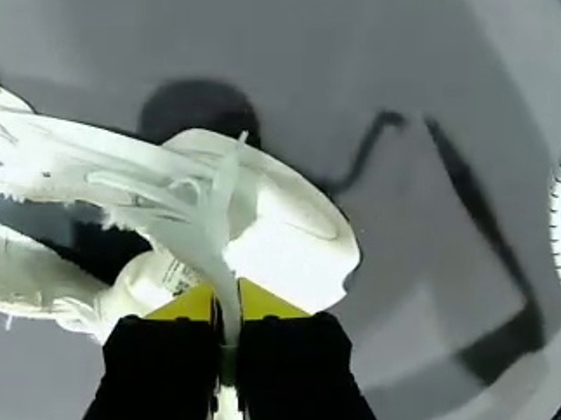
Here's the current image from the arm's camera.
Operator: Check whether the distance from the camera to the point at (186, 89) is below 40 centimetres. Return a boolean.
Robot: True
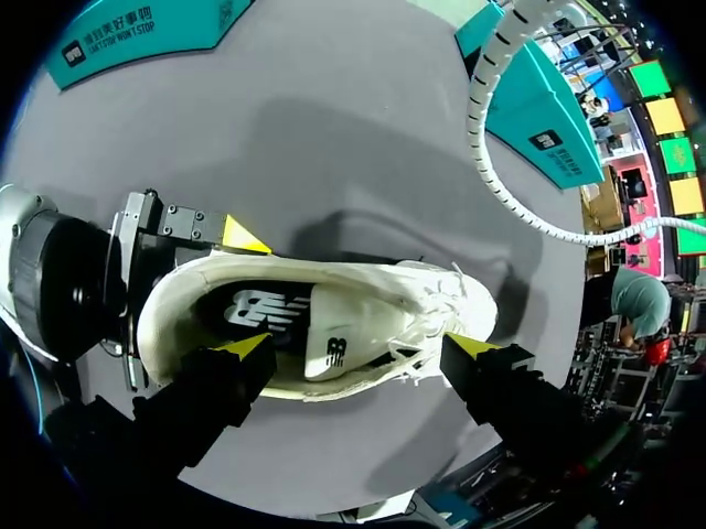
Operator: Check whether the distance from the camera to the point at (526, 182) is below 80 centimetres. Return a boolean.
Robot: True
